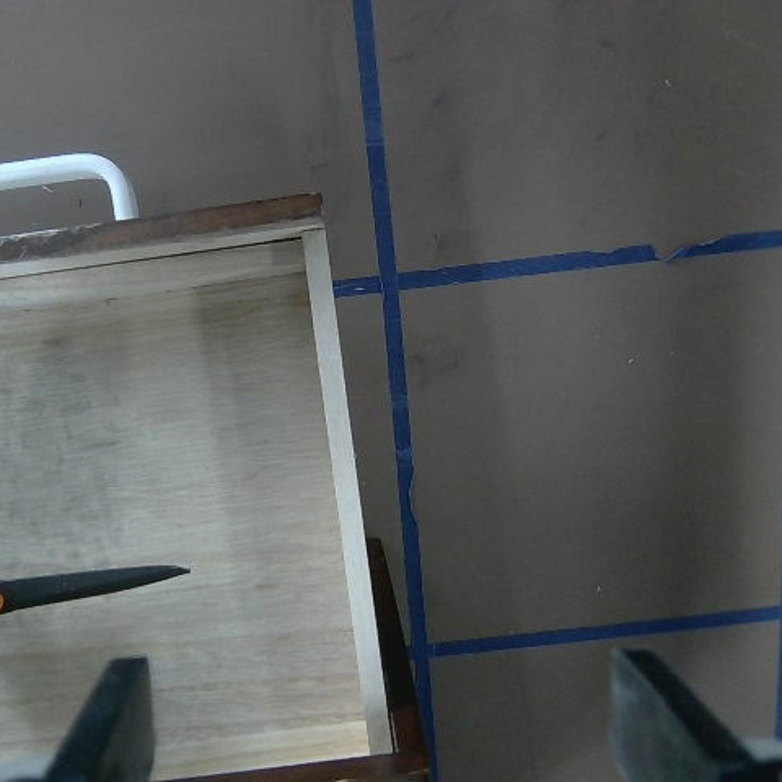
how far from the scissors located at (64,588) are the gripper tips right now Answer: About 19 cm straight-line.
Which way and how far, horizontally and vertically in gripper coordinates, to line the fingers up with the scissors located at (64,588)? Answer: Go 12 cm to the left and 3 cm down.
